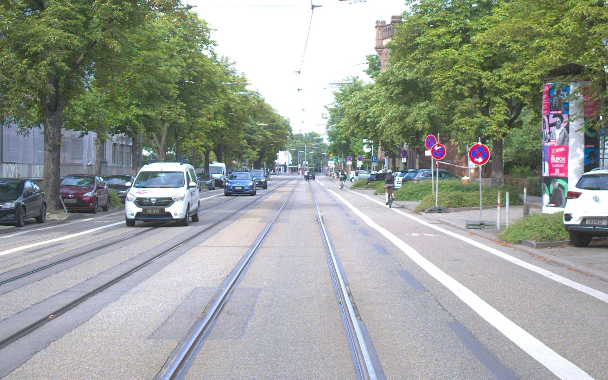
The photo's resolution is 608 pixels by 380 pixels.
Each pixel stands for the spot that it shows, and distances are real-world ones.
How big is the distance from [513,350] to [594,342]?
3.23 feet

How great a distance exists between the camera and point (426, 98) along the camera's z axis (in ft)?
232

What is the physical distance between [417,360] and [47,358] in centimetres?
296

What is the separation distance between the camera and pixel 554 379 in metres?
8.07

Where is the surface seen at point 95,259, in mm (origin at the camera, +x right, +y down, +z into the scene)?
(-3498, 1233, 18359)

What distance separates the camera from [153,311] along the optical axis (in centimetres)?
1156

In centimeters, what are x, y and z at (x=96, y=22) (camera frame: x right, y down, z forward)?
(-716, -569, 3783)

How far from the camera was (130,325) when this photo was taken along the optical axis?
10.5m

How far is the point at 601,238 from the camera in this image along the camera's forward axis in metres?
22.6

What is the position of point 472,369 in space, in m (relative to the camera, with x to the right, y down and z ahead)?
(1.32, 1.41, 8.40)

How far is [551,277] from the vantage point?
53.1 feet

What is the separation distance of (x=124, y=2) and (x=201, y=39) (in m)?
31.4

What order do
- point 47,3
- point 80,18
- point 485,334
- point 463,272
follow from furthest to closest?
point 47,3, point 80,18, point 463,272, point 485,334

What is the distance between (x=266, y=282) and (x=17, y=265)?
16.0 ft

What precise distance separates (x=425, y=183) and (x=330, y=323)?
153 ft

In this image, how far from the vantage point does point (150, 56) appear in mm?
47247

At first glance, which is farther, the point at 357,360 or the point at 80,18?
the point at 80,18

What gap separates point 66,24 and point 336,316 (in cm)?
2484

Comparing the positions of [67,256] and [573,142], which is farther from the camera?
[573,142]

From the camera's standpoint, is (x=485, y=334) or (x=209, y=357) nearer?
(x=209, y=357)

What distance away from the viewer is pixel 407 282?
15022 millimetres

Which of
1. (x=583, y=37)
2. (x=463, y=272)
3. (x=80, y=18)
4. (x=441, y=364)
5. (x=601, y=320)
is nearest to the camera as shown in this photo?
(x=441, y=364)

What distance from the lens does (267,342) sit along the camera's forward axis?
956 cm
